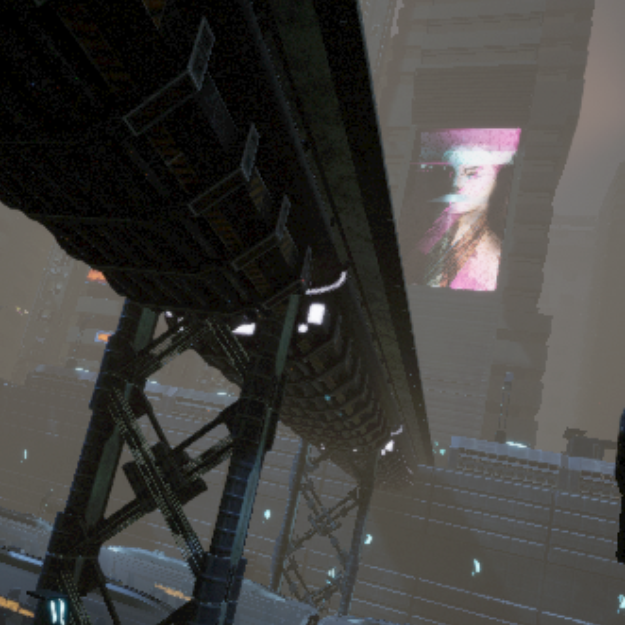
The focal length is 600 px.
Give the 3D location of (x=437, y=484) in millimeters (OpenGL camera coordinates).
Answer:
(6751, -9659, -33875)

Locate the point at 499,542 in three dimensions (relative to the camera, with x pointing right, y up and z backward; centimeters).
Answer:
(960, -1215, -3202)

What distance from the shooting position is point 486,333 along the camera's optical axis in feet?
157

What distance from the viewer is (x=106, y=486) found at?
380 inches

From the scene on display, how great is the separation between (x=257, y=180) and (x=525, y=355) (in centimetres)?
4609

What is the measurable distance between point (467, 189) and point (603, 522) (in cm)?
4618

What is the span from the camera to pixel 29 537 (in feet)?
70.2

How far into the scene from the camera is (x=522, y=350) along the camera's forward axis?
49.8 metres

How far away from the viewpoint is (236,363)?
927 cm

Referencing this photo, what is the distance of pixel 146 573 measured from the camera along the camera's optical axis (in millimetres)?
35051

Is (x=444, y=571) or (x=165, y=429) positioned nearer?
(x=444, y=571)

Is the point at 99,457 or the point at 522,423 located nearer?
the point at 99,457

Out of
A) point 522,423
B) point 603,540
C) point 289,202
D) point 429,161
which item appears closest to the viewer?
point 289,202

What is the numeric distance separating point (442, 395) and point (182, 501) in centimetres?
3908

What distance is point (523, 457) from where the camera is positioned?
111 ft

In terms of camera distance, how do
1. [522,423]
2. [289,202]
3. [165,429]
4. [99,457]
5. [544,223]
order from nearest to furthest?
[289,202]
[99,457]
[165,429]
[522,423]
[544,223]

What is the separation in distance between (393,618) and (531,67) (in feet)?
139

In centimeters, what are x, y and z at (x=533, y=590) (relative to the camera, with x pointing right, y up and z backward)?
(1105, -1420, -3110)

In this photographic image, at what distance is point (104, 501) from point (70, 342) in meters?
48.1

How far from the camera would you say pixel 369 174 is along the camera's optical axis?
853 centimetres

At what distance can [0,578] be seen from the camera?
2107 cm

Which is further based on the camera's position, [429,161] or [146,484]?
[429,161]

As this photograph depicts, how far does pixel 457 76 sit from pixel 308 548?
39.7 m
